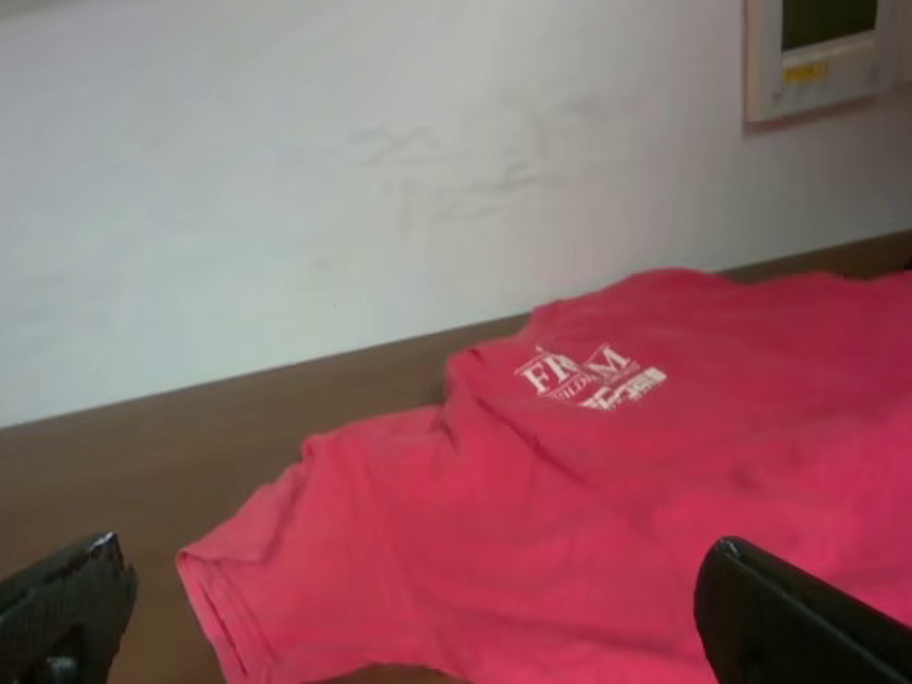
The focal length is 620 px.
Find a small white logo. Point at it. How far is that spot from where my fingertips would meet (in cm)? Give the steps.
Where the fingertips would meet: pixel (411, 566), depth ≈ 9.5 cm
Small white logo: pixel (610, 380), depth ≈ 46.8 cm
Ahead = object depth − fingertip depth = 46.8 − 9.5 = 37.3 cm
Right of the fingertips ≈ 15.1 cm
Down from the fingertips ≈ -0.4 cm
Straight-line distance = √(ahead² + right² + down²) = √(37.3² + 15.1² + (-0.4)²) = 40.2 cm
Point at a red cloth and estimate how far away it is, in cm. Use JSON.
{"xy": [787, 411], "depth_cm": 39.2}
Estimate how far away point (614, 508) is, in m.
0.36
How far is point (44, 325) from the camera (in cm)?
63.4
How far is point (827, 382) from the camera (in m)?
0.40
